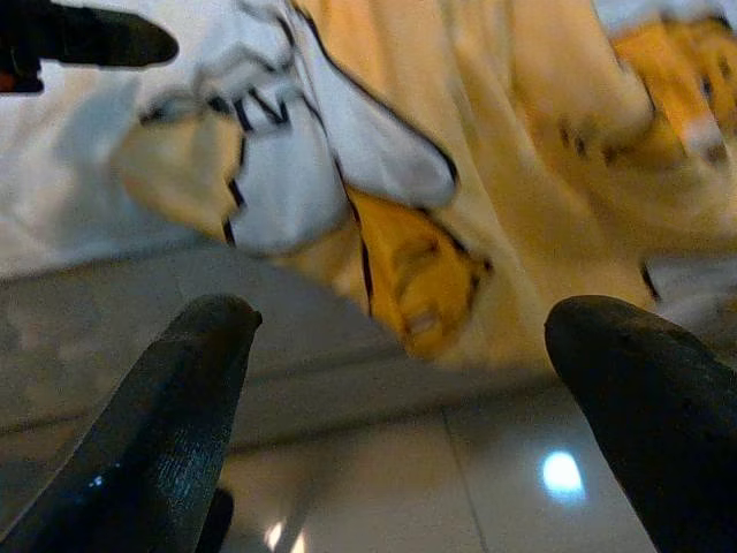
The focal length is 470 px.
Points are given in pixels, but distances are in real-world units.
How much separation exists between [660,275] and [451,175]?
23.1 cm

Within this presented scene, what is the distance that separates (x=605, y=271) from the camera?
40.3 cm

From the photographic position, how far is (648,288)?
0.409m

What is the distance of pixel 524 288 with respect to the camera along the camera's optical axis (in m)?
0.361

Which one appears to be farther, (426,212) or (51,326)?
(51,326)

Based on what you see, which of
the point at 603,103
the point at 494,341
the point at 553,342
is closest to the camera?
the point at 553,342

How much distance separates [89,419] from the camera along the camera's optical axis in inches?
2.41

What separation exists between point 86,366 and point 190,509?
1.439ft

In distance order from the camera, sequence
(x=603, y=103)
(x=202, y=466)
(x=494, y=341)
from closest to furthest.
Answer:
(x=202, y=466)
(x=603, y=103)
(x=494, y=341)

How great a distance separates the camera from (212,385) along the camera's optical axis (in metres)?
0.076

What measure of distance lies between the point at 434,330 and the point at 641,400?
0.281 metres

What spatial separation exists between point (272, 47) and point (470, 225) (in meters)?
0.187

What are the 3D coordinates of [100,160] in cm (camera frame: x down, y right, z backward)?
(-8.0, -18.8, -33.0)

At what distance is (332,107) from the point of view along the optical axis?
0.314 m

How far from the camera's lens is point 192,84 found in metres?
0.323

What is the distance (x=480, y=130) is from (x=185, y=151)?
0.636 feet

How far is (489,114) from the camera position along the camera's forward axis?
308mm

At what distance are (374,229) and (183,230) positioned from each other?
0.450 feet

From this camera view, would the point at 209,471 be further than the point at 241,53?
No

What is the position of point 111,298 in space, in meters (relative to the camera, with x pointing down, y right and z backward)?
(0.020, -0.203, -0.371)

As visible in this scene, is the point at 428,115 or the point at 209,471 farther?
the point at 428,115

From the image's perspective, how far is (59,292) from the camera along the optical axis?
354 mm

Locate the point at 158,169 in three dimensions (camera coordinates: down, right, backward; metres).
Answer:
(-0.068, -0.137, -0.306)
